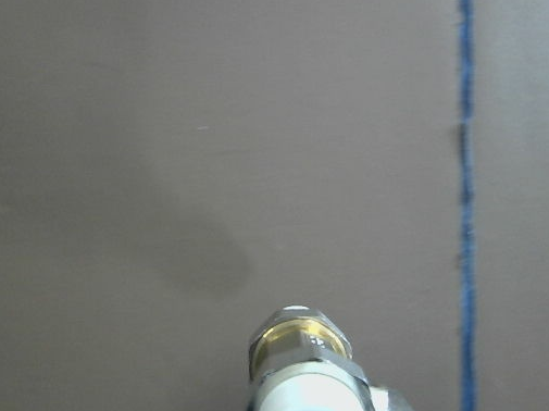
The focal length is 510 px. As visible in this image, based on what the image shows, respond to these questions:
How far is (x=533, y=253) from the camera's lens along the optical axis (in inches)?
12.30

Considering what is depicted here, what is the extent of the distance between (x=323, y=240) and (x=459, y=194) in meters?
0.087

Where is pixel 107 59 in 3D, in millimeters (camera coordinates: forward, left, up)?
(271, 90, 78)

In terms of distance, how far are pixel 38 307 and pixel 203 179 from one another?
0.112 meters

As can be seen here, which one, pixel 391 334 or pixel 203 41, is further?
pixel 391 334

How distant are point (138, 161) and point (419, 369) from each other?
20.6cm

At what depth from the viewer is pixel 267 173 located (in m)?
0.287

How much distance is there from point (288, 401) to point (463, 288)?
0.193 m

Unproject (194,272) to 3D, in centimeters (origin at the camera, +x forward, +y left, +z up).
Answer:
(28.5, 4.5, -3.8)

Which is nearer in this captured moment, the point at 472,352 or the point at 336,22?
the point at 336,22

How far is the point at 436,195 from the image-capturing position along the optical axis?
0.989ft

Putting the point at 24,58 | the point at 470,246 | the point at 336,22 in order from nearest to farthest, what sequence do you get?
the point at 24,58 < the point at 336,22 < the point at 470,246

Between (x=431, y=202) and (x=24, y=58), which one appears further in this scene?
(x=431, y=202)

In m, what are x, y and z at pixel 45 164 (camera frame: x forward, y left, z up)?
(0.270, 0.122, 0.022)

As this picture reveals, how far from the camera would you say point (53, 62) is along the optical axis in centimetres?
26.7

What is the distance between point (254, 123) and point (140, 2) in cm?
8.9

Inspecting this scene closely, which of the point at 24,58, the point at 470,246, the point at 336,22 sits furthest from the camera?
the point at 470,246

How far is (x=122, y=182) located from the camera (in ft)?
0.906

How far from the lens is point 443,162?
301 millimetres

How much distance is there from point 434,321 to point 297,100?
0.156m

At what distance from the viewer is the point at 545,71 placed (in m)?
0.305

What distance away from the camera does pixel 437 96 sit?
297 millimetres

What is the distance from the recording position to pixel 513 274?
31.2 cm
